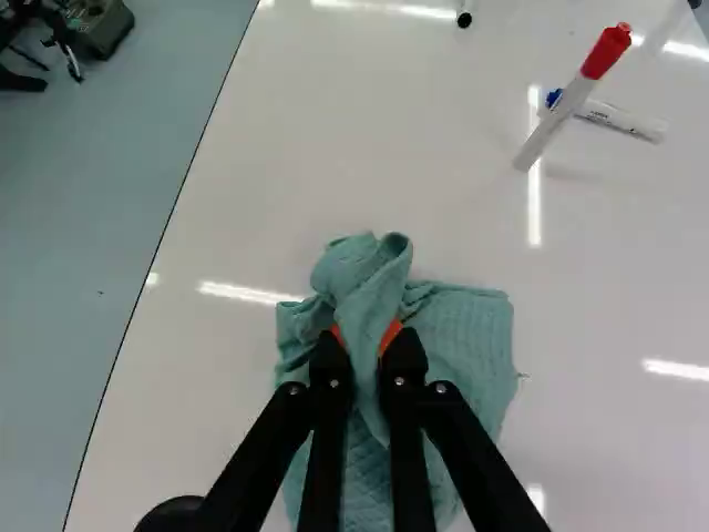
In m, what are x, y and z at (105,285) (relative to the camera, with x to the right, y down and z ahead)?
(-1.011, 0.034, 1.012)

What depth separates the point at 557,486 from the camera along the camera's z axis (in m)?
0.180

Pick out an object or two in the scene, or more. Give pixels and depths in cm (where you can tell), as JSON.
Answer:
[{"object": "green towel", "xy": [471, 343]}, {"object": "red-capped marker", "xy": [574, 96], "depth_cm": 18.5}]

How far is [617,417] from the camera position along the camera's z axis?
192mm

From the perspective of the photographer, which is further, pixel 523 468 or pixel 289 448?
pixel 523 468

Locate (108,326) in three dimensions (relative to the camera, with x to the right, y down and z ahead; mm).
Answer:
(-958, 185, 966)

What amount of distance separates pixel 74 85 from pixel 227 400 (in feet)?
7.063

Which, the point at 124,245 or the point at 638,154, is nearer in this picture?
the point at 638,154

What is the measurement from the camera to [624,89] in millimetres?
289

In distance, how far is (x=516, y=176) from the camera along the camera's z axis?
0.255 metres

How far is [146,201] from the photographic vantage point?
1.115 meters

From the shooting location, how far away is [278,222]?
0.243 m

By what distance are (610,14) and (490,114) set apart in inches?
10.66

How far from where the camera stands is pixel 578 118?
0.276 meters

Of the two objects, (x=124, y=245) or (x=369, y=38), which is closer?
(x=369, y=38)

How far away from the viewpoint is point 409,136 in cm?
26.9

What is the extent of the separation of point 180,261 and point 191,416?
0.129 m

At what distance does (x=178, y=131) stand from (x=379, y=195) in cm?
144.4
